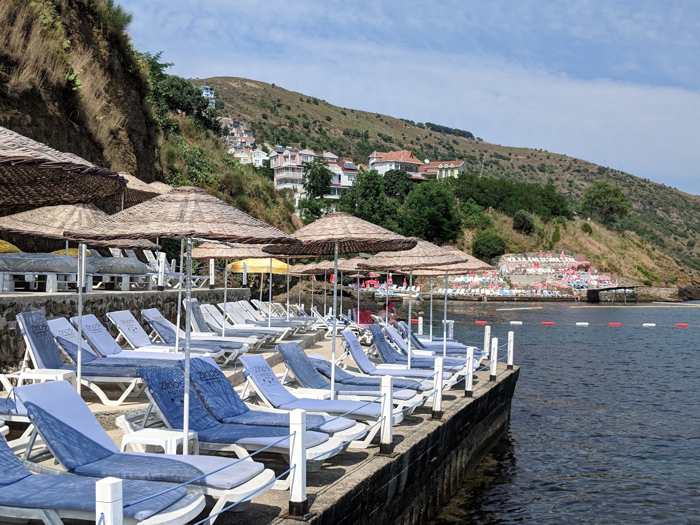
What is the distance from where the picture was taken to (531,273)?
79.2 m

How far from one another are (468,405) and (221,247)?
28.9 feet

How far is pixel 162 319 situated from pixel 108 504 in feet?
32.6

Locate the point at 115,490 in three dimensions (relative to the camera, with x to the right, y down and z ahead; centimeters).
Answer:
(-98, 95, 328)

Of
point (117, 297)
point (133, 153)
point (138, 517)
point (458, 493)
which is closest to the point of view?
point (138, 517)

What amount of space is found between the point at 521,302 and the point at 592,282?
11652mm

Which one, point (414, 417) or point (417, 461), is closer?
point (417, 461)

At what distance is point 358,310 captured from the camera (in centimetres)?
2260

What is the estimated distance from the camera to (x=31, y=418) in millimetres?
4938

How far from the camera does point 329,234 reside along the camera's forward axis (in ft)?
31.5

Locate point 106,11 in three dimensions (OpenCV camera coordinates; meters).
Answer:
(-7.71, -7.95, 25.11)

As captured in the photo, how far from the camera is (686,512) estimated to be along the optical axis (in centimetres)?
963

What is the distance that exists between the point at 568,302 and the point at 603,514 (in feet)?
218

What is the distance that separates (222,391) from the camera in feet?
23.5

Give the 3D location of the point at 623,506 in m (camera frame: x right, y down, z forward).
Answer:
(3.42, 3.06, 9.80)

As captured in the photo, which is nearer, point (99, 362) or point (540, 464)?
point (99, 362)

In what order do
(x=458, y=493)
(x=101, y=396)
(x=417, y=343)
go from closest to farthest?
(x=101, y=396) < (x=458, y=493) < (x=417, y=343)

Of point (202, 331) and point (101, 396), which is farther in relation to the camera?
point (202, 331)

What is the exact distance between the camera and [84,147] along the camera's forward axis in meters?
20.4

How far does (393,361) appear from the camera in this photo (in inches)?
503

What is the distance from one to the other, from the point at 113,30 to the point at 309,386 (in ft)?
64.5

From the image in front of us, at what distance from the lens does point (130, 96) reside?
2588 centimetres

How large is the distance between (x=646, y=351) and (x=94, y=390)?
26100mm
